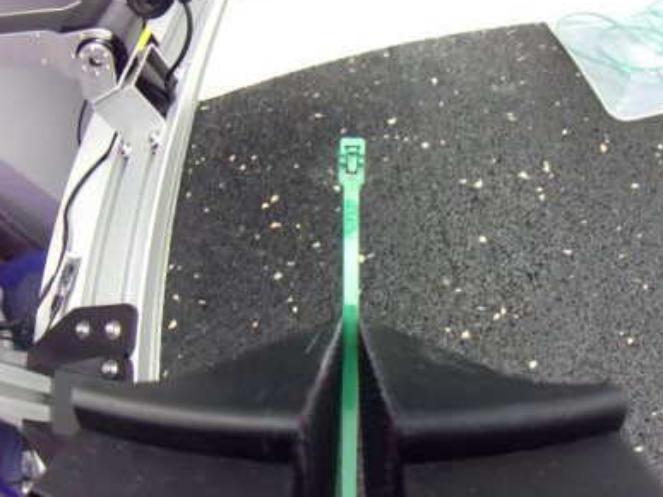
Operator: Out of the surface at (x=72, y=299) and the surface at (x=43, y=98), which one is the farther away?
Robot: The surface at (x=43, y=98)
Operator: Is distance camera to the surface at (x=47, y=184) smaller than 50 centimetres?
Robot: No
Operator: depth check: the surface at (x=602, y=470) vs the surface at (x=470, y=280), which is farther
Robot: The surface at (x=470, y=280)
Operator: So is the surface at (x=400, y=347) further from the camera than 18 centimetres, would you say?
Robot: No
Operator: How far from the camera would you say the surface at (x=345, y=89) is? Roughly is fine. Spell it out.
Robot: Thirty-one centimetres
